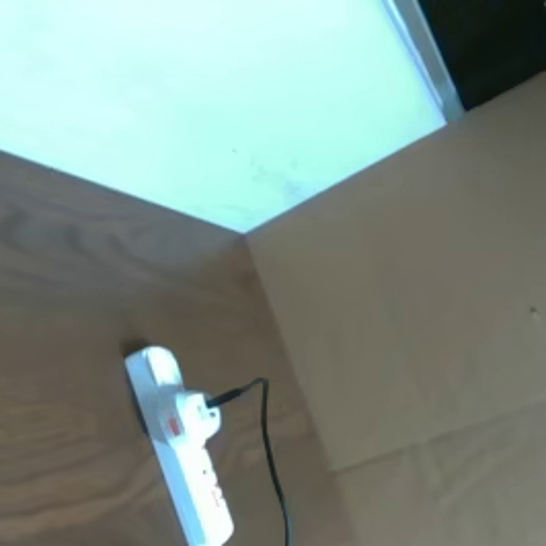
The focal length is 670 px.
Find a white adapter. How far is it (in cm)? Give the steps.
Position in the image: (179, 417)
Edge pixels: (156, 347), (226, 540)
Apparent span = √((226 − 156)² + (540 − 347)²) = 205 px
Physical span ≈ 20.5 cm
Distance from the camera = focal length × physical span / apparent span = 670 × 20.5 / 205 = 67.0 cm
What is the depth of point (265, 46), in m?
0.610
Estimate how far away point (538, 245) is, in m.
0.884
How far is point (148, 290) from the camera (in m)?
0.767
